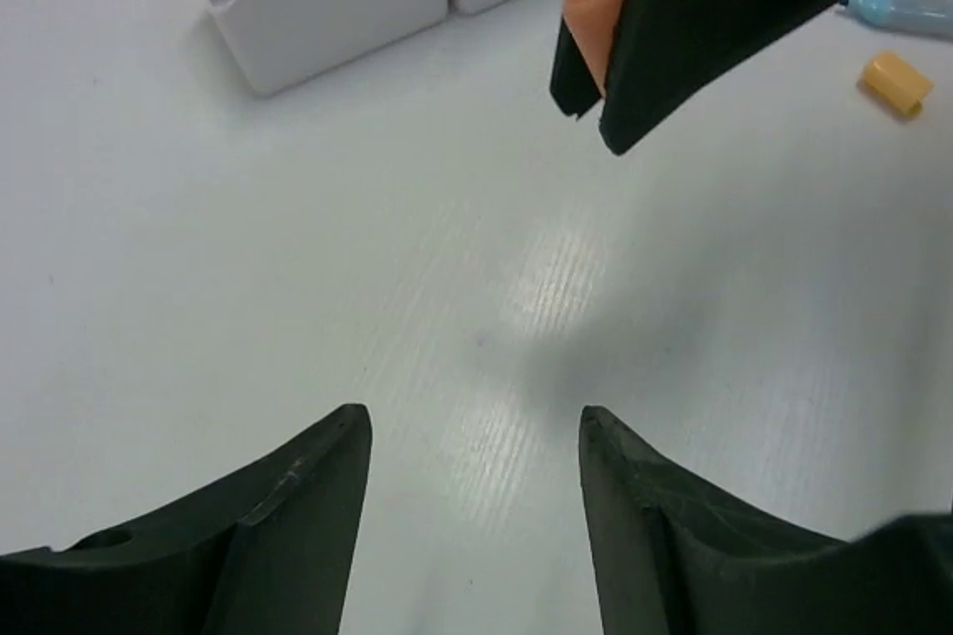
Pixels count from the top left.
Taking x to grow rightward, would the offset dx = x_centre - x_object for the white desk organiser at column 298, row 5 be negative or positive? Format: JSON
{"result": "positive"}
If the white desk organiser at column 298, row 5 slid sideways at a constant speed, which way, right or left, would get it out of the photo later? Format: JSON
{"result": "right"}
